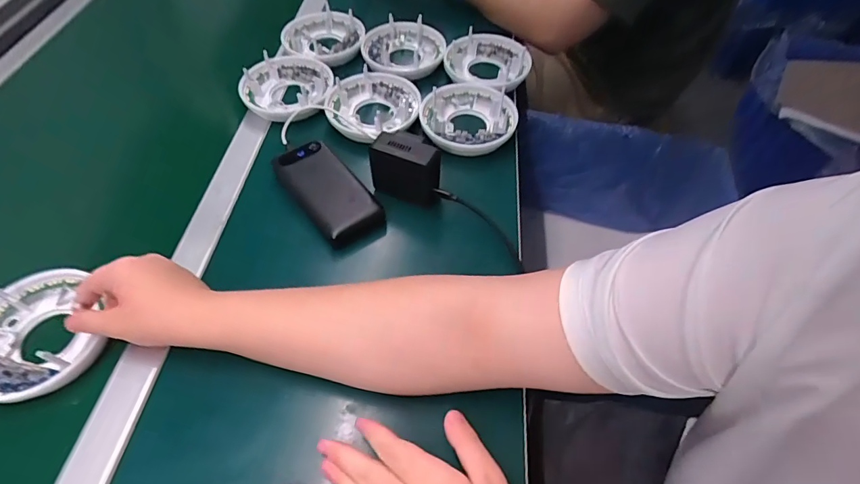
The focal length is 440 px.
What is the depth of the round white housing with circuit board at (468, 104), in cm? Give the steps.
Edges: (419, 119), (518, 119)
Physical size ≈ 13.9 cm
Size in the image = 518 - 419 = 99 px
Depth = focal length × physical size / size in the image = 440 × 13.9 / 99 = 61.8 cm
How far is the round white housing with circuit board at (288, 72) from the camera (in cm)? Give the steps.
Edges: (237, 84), (333, 84)
Physical size ≈ 14.3 cm
Size in the image = 333 - 237 = 96 px
Depth = focal length × physical size / size in the image = 440 × 14.3 / 96 = 65.5 cm
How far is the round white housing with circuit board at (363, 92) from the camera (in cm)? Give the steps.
Edges: (323, 104), (420, 104)
Physical size ≈ 14.0 cm
Size in the image = 420 - 323 = 97 px
Depth = focal length × physical size / size in the image = 440 × 14.0 / 97 = 63.5 cm
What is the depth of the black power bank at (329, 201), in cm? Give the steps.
Edges: (293, 149), (364, 235)
Physical size ≈ 13.6 cm
Size in the image = √((364 - 293)² + (235 - 149)²) = 112 px
Depth = focal length × physical size / size in the image = 440 × 13.6 / 112 = 53.4 cm
